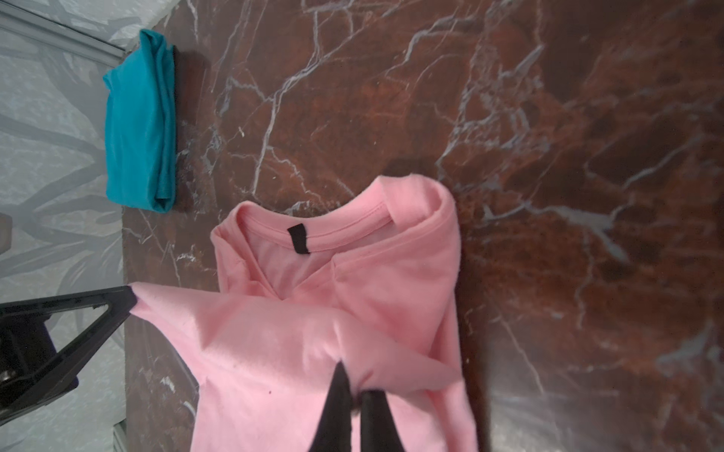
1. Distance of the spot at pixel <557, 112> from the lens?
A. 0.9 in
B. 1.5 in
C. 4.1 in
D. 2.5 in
C
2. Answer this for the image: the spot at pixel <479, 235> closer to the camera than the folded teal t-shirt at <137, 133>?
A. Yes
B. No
A
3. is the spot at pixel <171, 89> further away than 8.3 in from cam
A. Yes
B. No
A
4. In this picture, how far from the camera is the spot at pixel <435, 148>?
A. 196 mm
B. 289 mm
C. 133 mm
C
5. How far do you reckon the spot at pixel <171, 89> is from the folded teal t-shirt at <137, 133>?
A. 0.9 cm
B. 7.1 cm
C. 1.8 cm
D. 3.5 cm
B
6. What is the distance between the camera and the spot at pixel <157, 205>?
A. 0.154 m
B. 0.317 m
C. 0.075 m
B
